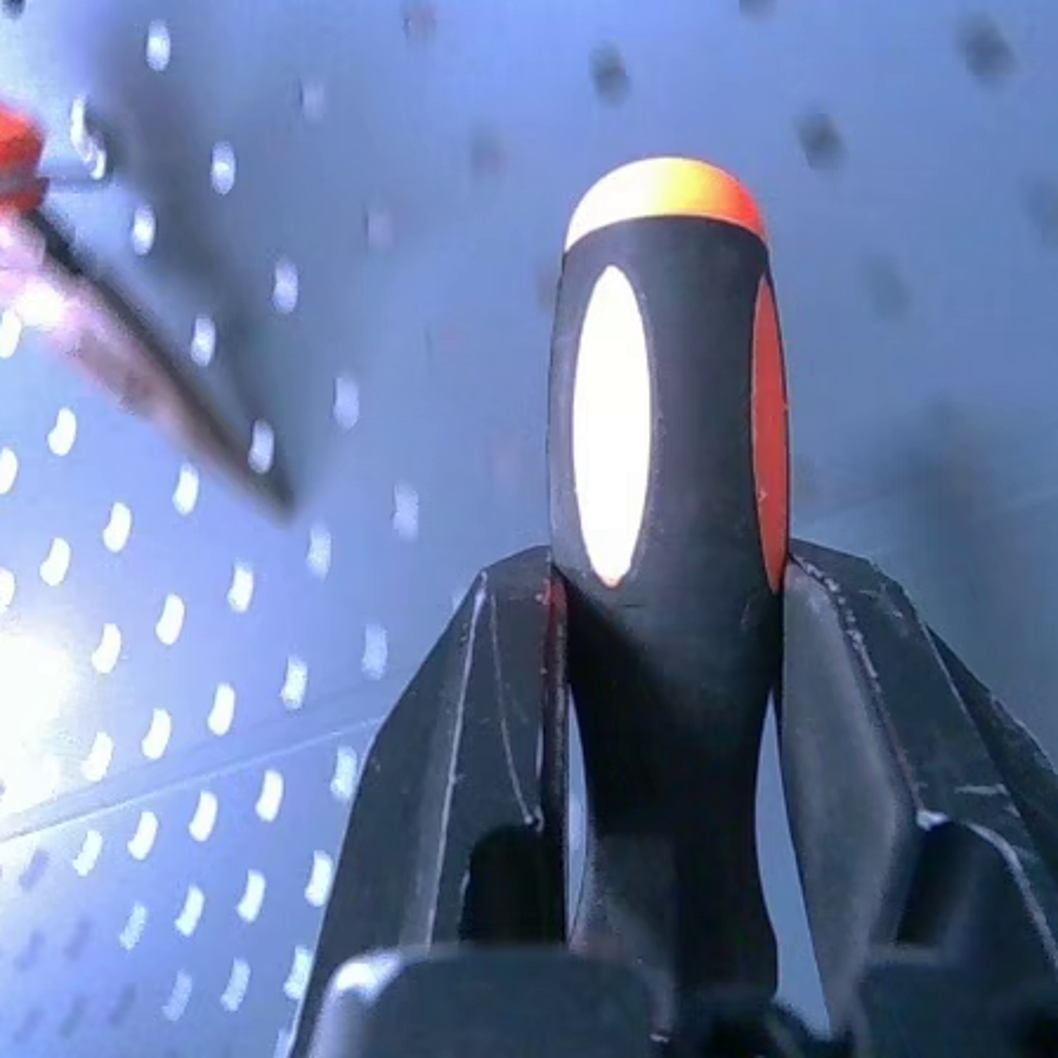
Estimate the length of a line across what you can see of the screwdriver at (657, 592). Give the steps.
Actual size ≈ 2.0 cm
Opposite edges: (565, 592), (780, 592)
Apparent size = 780 - 565 = 215 px
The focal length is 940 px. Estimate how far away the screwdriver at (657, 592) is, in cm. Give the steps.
Depth = focal length × actual size / apparent size = 940 × 2.0 / 215 = 8.7 cm
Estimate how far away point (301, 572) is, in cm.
17.9
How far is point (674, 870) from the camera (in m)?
0.09
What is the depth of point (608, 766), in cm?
8.7
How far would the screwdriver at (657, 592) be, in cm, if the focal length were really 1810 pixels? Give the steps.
Depth = focal length × actual size / apparent size = 1810 × 2.0 / 215 = 16.8 cm
